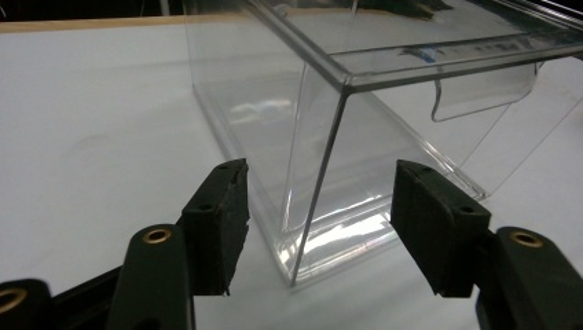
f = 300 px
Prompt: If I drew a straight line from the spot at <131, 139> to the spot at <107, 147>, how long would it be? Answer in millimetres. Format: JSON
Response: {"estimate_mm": 15}

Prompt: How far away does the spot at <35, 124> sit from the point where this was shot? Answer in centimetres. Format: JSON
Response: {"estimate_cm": 20}

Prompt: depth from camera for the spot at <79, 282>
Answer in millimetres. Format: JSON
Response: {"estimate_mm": 136}

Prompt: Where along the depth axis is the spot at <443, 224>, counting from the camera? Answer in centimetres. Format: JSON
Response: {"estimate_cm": 7}

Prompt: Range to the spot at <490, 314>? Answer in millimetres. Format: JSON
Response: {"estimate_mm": 63}

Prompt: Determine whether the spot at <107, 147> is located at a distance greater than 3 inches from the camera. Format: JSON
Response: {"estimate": true}

